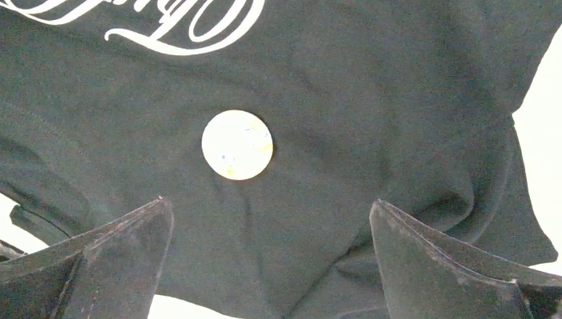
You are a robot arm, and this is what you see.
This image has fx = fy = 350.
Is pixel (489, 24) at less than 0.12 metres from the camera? no
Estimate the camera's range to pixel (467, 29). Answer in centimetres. 18.3 centimetres.
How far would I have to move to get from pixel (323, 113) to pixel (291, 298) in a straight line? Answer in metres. Best guess: 0.155 metres.
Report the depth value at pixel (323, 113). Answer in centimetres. Looks like 20.9 centimetres.
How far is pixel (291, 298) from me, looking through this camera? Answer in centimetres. That's 27.5 centimetres.
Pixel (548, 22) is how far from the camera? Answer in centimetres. I'd say 17.8 centimetres.
